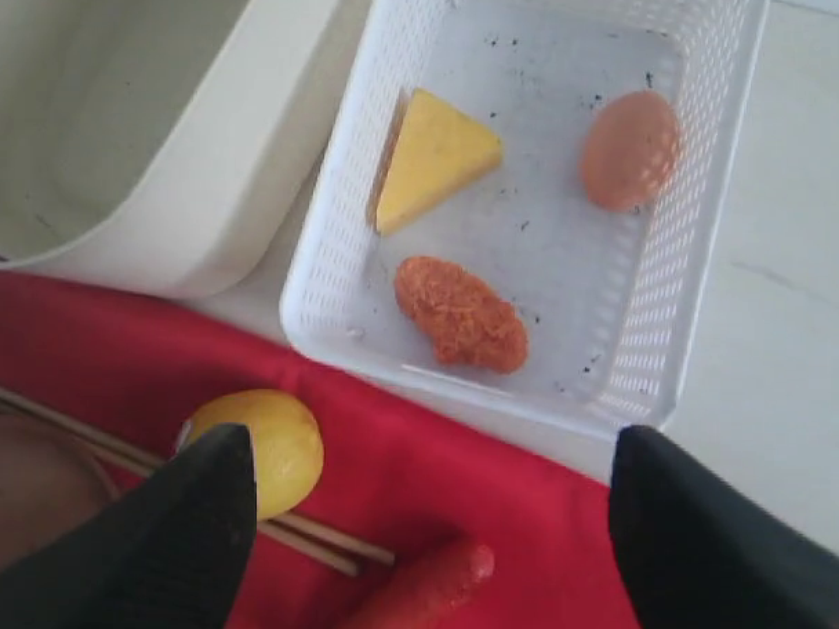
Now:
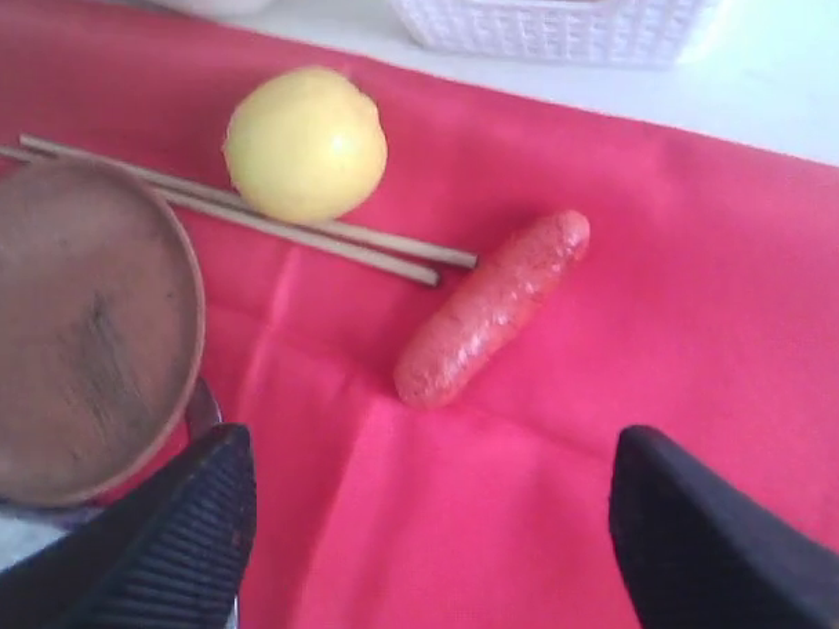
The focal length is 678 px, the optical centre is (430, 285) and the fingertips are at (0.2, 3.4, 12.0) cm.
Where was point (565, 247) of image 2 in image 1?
[472, 584]
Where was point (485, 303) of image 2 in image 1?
[399, 623]
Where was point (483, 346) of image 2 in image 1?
out of view
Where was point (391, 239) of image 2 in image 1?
[321, 529]
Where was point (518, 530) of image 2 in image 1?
out of view
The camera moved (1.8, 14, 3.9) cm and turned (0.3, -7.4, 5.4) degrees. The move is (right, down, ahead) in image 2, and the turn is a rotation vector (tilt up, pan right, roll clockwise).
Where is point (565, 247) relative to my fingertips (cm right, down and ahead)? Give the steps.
Same point in image 1: (472, 584)
Lens distortion: small
Corrected for the turn = (472, 584) rotated by (-0.3, 7.4, -5.4) degrees = (590, 585)
Shift in y = 585 − 247 = 338 px
Pixels from centre = 585 − 285 = 300 px
Depth = (focal length × move down − pixels from centre × move ahead) / shift = (678 × 14 − 300 × 3.9) / 338 = (9492 − 1170) / 338 = 8322 / 338 = 24.6 cm
Right of the camera = (x − centre x) × depth / focal length = (565 − 430) × 24.6 / 678 = 4.9 cm
Down from the camera = (y − centre y) × depth / focal length = (247 − 285) × 24.6 / 678 = -1.4 cm
Offset = (right, down, depth) − fingertips = (4.9, -1.4, 24.6) − (0.2, 3.4, 12.0) = (4.7, -4.8, 12.6) cm
Between the fingers? no
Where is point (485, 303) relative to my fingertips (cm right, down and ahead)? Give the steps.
Same point in image 1: (399, 623)
Lens distortion: small
Corrected for the turn = (399, 623) rotated by (-0.3, 7.4, -5.4) degrees = (519, 627)
Shift in y = 627 − 303 = 324 px
Pixels from centre = 627 − 285 = 342 px
Depth = (focal length × move down − pixels from centre × move ahead) / shift = (678 × 14 − 342 × 3.9) / 324 = (9492 − 1333.8) / 324 = 8158.2 / 324 = 25.2 cm
Right of the camera = (x − centre x) × depth / focal length = (485 − 430) × 25.2 / 678 = 2.0 cm
Down from the camera = (y − centre y) × depth / focal length = (303 − 285) × 25.2 / 678 = 0.7 cm
Offset = (right, down, depth) − fingertips = (2.0, 0.7, 25.2) − (0.2, 3.4, 12.0) = (1.8, -2.7, 13.2) cm
Between the fingers? no
